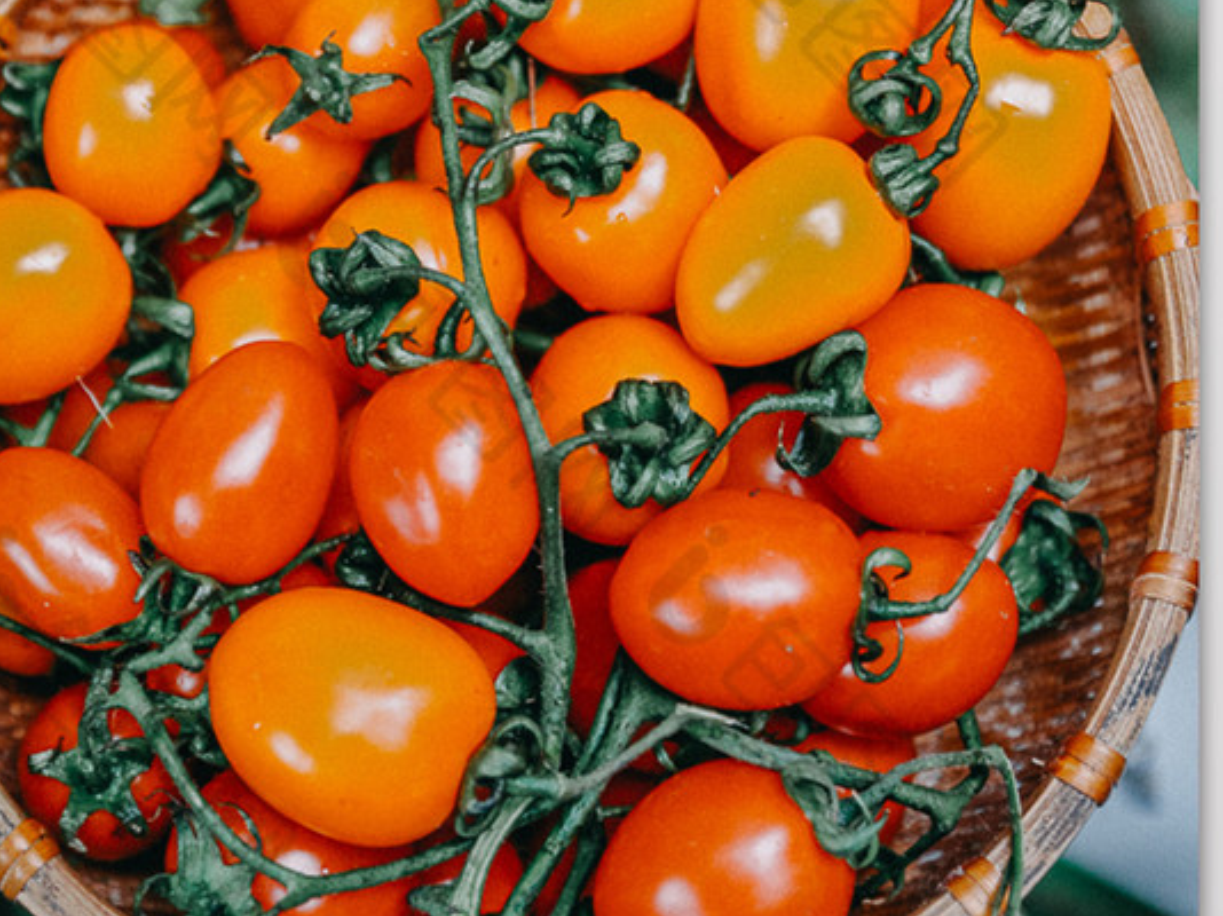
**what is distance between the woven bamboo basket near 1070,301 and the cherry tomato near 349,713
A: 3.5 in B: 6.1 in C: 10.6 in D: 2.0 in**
B: 6.1 in

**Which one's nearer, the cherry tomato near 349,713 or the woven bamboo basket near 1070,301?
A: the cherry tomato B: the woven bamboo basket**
A: the cherry tomato

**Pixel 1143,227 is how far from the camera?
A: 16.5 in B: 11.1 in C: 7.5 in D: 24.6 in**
A: 16.5 in

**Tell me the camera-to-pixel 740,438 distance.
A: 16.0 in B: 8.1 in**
A: 16.0 in

